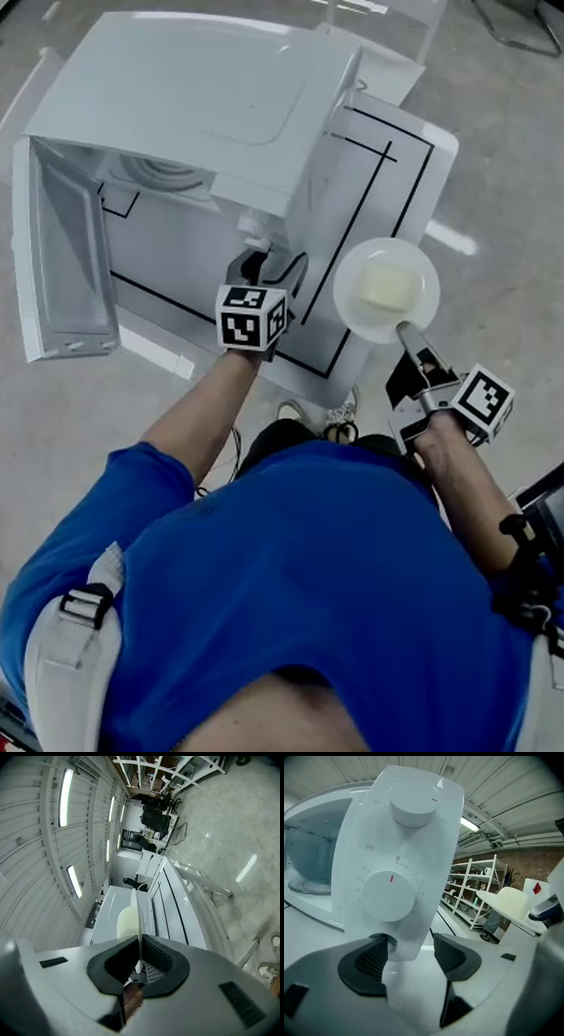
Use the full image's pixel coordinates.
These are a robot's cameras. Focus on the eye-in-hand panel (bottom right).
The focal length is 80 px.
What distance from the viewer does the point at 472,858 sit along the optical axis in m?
3.174

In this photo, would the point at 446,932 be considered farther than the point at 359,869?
Yes

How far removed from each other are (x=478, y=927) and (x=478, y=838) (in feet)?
8.504

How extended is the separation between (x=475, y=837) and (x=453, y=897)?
7.409ft

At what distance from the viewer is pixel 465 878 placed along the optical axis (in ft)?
8.885

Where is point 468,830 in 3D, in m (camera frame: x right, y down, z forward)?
(1.534, -2.128, 2.178)

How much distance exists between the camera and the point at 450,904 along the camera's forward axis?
11.268ft

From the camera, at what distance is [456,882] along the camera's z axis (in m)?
3.593

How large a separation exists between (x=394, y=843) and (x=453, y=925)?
311 mm

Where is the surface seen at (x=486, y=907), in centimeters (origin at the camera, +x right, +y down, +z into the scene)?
(171.1, 31.5, 202.7)

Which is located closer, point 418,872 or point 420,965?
point 418,872

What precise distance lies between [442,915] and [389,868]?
32.5cm

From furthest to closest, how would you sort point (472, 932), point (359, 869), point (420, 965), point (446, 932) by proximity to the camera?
point (472, 932)
point (446, 932)
point (420, 965)
point (359, 869)

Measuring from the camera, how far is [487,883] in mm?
2350

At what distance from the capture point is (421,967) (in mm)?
108

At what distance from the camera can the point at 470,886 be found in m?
2.923

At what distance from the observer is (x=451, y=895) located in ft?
11.844
